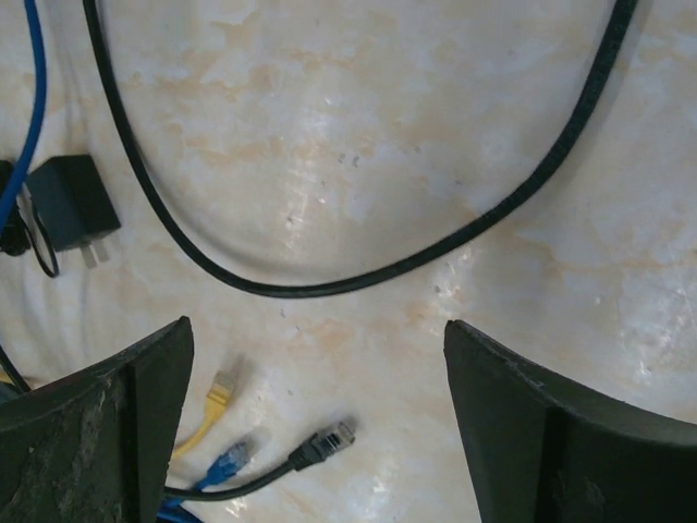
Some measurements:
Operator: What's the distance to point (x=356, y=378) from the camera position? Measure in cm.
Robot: Looks like 23.8 cm.
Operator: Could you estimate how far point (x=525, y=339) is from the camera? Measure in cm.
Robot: It's roughly 19.9 cm from the lens.
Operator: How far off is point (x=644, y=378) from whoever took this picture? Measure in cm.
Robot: Somewhere near 18.4 cm.
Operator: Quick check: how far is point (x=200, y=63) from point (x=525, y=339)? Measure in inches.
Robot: Best guess: 7.9 in.
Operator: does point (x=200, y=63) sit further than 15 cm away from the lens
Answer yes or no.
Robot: yes
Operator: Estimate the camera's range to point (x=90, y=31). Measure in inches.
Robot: 9.8 in.
